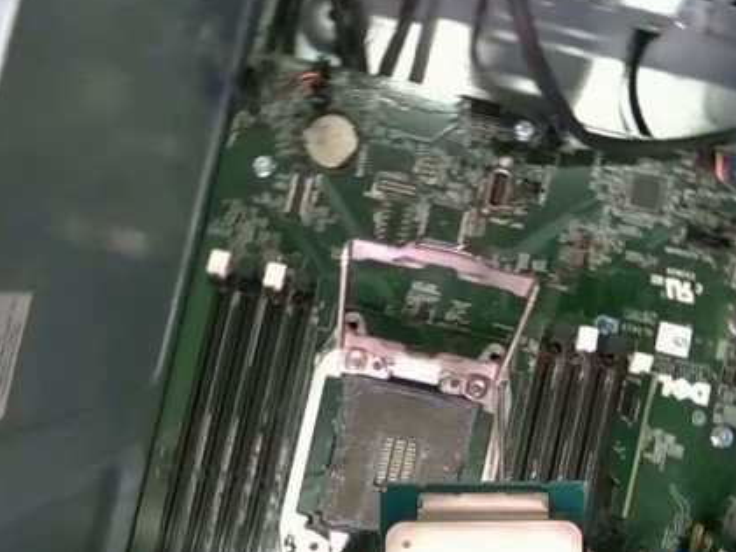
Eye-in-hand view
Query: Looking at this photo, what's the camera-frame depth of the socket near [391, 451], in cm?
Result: That's 26.2 cm.
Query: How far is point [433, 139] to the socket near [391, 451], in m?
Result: ~0.120 m
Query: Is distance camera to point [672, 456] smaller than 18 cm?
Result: no
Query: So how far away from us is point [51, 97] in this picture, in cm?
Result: About 14.6 cm from the camera.
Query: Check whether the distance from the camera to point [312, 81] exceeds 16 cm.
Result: yes
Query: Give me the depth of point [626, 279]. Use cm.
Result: Roughly 26.0 cm.
